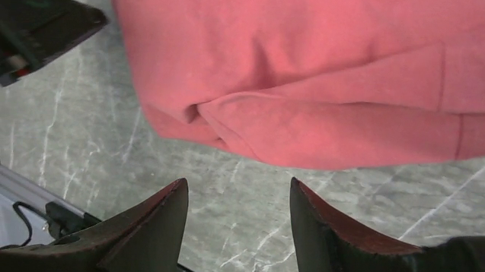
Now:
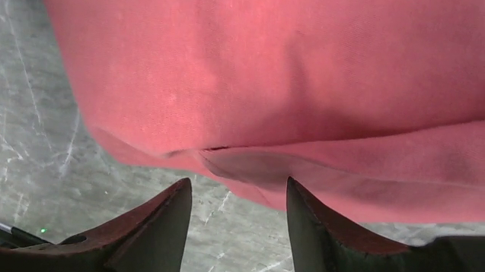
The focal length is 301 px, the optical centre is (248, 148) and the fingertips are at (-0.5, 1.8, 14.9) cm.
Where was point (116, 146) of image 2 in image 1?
[158, 121]
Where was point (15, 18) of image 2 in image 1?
[109, 51]
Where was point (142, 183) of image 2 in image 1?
[178, 163]
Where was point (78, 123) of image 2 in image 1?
[139, 119]
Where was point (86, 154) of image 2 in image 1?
[141, 143]
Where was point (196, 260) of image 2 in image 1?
[215, 232]
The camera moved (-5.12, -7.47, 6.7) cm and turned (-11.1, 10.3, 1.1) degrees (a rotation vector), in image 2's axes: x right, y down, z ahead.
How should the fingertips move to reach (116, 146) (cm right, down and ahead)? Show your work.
In image 1: (158, 121)
Lens distortion: small
Corrected for the turn = (158, 121) rotated by (11.1, -10.3, -1.1) degrees = (89, 58)
Parallax in y = 58 − 146 = -88 px
Pixels from centre = 58 − 148 = -90 px
Depth = (focal length × move down − pixels from centre × move ahead) ÷ parallax = (301 × (-7.47) − (-90) × 6.7) ÷ (-88) = (-2248.47 − (-603)) ÷ (-88) = -1645.47 ÷ (-88) = 18.7 cm
Right of the camera = (x − centre x) × depth ÷ focal length = (116 − 248) × 18.7 ÷ 301 = -8.2 cm
Down from the camera = (y − centre y) × depth ÷ focal length = (146 − 148) × 18.7 ÷ 301 = -0.1 cm
From the fingertips = (right, down, depth) − fingertips = (-8.2, -0.1, 18.7) − (-0.5, 1.8, 14.9) = (-7.7, -1.9, 3.8) cm
Between the fingers? no
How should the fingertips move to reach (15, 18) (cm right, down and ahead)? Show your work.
In image 1: (109, 51)
Lens distortion: small
Corrected for the turn = (109, 51) rotated by (11.1, -10.3, -1.1) degrees = (16, -31)
Parallax in y = -31 − 18 = -49 px
Pixels from centre = -31 − 148 = -179 px
Depth = (focal length × move down − pixels from centre × move ahead) ÷ parallax = (301 × (-7.47) − (-179) × 6.7) ÷ (-49) = (-2248.47 − (-1199.3)) ÷ (-49) = -1049.17 ÷ (-49) = 21.4 cm
Right of the camera ≈ -16.8 cm
Down from the camera ≈ -9.4 cm
From the fingertips = (right, down, depth) − fingertips = (-16.8, -9.4, 21.4) − (-0.5, 1.8, 14.9) = (-16.3, -11.2, 6.5) cm
Between the fingers? no
